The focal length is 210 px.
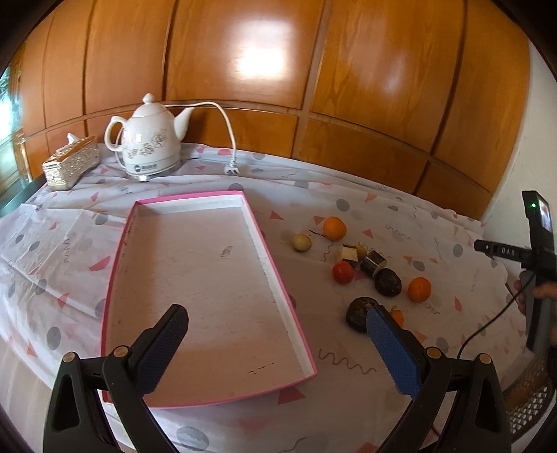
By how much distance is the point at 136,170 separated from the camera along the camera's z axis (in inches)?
15.13

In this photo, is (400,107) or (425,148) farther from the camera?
(425,148)

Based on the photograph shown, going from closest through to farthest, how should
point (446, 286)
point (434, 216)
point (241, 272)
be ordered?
point (241, 272) → point (446, 286) → point (434, 216)

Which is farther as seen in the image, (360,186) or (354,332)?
(360,186)

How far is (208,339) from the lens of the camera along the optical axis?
187 mm

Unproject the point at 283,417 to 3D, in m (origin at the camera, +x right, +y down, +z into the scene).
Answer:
(0.006, 0.152, 0.142)

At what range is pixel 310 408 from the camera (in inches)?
5.94

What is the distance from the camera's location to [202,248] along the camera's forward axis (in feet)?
0.90

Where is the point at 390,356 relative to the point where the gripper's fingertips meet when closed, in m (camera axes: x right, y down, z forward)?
(0.050, 0.015, -0.056)

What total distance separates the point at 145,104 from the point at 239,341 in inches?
19.78

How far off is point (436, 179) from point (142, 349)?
72.7 cm

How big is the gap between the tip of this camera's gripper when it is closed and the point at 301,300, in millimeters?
124

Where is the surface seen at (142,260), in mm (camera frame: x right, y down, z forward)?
(-175, 23, 239)

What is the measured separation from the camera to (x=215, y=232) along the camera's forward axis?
0.30 m

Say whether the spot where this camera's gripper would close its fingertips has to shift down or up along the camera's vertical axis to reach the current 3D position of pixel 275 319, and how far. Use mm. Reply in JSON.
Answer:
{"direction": "down", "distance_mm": 45}

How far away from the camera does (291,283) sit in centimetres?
26.3

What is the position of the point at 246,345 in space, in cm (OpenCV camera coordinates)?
(-2.9, 9.9, 18.9)

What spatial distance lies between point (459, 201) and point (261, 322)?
74.4 cm

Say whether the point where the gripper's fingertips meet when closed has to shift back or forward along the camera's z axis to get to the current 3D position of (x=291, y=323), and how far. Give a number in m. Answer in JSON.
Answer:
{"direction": "forward", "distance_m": 0.065}

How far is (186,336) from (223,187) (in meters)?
0.27

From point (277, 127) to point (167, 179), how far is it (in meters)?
0.29

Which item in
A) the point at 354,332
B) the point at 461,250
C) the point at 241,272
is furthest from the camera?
the point at 461,250

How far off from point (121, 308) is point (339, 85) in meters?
0.58

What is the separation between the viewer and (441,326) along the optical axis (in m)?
0.24

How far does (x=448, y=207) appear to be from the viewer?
0.54 meters

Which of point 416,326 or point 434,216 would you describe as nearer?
point 416,326

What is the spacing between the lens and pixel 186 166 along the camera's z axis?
46.7cm
